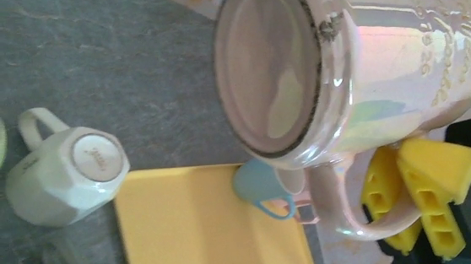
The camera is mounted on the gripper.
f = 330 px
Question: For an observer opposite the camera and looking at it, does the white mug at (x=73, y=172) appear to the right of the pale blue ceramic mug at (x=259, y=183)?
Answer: Yes.

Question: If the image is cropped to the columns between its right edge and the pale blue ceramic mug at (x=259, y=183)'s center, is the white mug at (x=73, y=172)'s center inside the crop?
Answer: No.

